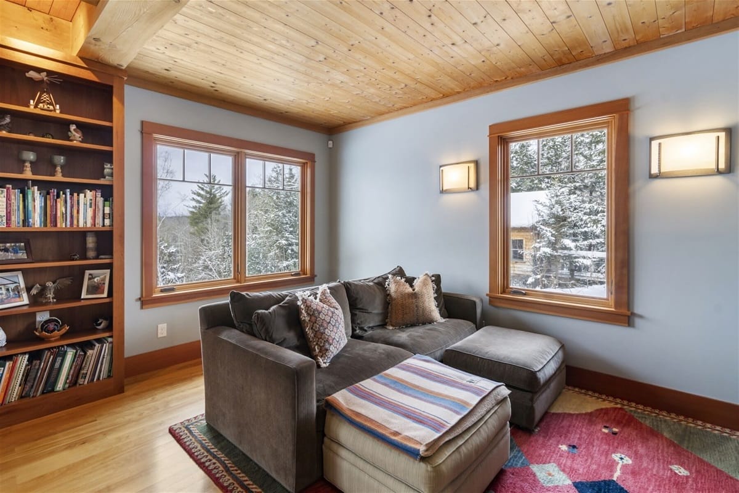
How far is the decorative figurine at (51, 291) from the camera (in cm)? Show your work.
Edges: (29, 292), (72, 282)
Actual span ≈ 32.0 cm
Apparent span = sqrt((72 - 29)^2 + (292 - 282)^2) = 44 px
Focal length ≈ 360 px
Depth = focal length * actual span / apparent span = 360 * 32.0 / 44 = 261.8 cm
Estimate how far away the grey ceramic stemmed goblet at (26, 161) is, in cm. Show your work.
Edges: (28, 150), (28, 175)
Actual span ≈ 17.0 cm
Apparent span = 175 - 150 = 25 px
Depth = focal length * actual span / apparent span = 360 * 17.0 / 25 = 244.8 cm
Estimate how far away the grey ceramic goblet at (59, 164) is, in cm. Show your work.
Edges: (58, 154), (58, 177)
Actual span ≈ 16.4 cm
Apparent span = 177 - 154 = 23 px
Depth = focal length * actual span / apparent span = 360 * 16.4 / 23 = 256.7 cm
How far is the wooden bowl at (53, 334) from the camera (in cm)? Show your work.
Edges: (33, 332), (69, 327)
Actual span ≈ 25.1 cm
Apparent span = sqrt((69 - 33)^2 + (332 - 327)^2) = 36 px
Depth = focal length * actual span / apparent span = 360 * 25.1 / 36 = 251.0 cm
